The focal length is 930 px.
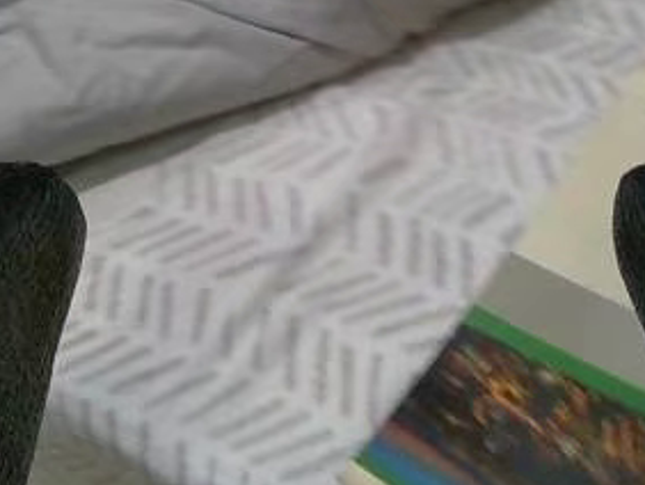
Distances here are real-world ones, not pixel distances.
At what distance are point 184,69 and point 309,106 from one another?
0.243ft

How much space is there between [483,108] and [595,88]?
0.059 meters

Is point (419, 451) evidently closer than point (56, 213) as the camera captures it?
No

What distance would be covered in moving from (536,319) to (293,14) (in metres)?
0.223

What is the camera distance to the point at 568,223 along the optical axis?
16.62 inches

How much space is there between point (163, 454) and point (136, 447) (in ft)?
0.052

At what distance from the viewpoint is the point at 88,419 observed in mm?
435

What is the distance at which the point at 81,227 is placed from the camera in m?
0.108

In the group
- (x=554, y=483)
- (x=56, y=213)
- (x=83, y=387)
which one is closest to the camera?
(x=56, y=213)

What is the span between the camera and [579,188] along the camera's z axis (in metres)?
0.435

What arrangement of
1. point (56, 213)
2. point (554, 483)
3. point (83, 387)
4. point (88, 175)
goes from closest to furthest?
point (56, 213) < point (554, 483) < point (83, 387) < point (88, 175)

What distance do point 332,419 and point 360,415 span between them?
1.2 cm

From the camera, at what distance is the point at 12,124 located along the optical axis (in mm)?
478

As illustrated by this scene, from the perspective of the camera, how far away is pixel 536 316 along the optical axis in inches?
15.48

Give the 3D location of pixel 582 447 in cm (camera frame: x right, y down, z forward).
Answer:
(9.5, 7.4, 35.4)

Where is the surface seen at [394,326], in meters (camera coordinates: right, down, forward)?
(0.031, 0.036, 0.415)

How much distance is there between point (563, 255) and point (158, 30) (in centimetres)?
25.2

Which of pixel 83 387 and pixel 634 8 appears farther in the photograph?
pixel 634 8

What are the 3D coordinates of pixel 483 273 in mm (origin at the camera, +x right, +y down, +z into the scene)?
(71, 13, 422)

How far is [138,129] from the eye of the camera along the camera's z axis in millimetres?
502

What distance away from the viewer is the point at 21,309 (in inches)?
3.33

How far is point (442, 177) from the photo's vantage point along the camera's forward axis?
1.529 feet

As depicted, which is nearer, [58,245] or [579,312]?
[58,245]
